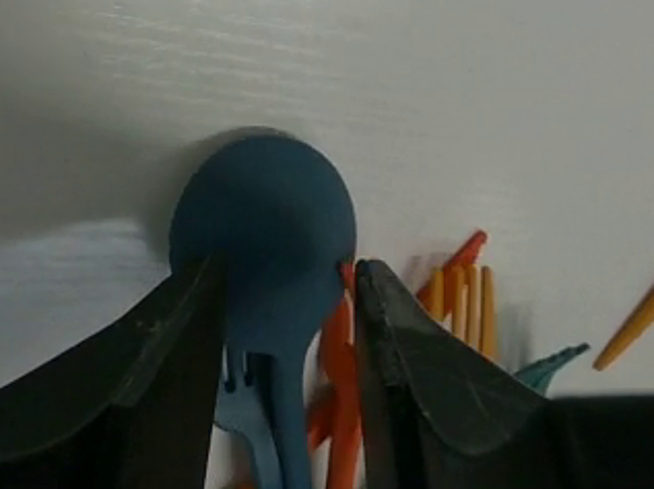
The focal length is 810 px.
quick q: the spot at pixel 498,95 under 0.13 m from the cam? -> no
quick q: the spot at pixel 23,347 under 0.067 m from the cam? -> no
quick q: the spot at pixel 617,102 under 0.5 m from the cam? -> yes
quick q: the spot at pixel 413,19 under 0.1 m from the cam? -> no
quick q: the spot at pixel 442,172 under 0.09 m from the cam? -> no
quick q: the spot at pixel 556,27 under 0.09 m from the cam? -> no
